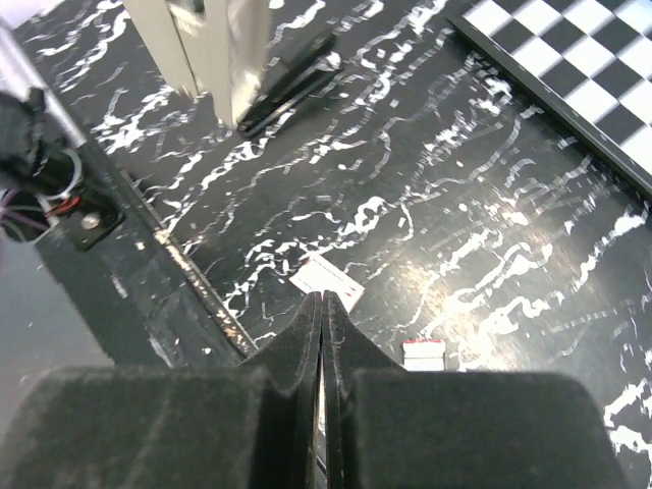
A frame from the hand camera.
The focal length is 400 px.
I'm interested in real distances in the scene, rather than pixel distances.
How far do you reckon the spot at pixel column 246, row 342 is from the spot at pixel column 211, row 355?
Roughly 0.040 m.

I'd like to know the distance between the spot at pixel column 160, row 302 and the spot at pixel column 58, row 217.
Roughly 0.177 m.

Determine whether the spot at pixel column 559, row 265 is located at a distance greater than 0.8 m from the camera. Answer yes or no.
No.

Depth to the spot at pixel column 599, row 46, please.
Roughly 0.409 m.

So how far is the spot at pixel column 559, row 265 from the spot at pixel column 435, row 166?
Roughly 0.158 m.

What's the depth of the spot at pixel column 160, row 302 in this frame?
Roughly 0.444 m.

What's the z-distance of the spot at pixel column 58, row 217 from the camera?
Roughly 0.483 m.

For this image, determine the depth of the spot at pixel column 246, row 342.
Roughly 0.420 m.

